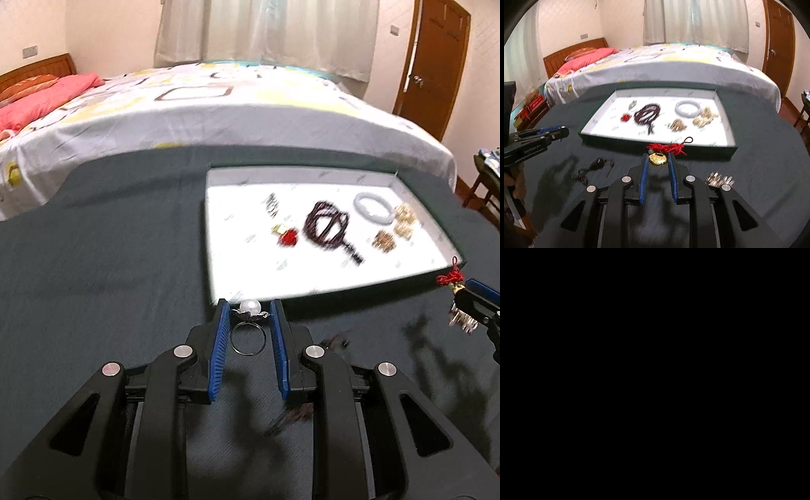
Estimate depth: the gold pendant at (657, 159).

~128 mm

How far from the camera would you say the spot at (694, 135) is?

~233 mm

Depth order question: does the spot at (570, 123) come after the spot at (609, 52) going away from the camera? (yes/no)

no

Which object has the greater depth, the spot at (685, 188) or the spot at (652, 45)?

the spot at (652, 45)

